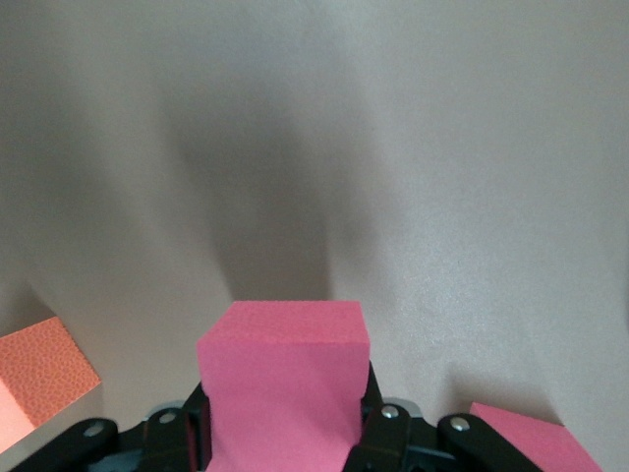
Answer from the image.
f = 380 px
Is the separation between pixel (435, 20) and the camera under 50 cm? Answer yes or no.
yes
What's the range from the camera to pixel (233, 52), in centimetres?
24.3 cm
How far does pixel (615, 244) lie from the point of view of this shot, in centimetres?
22.7 cm
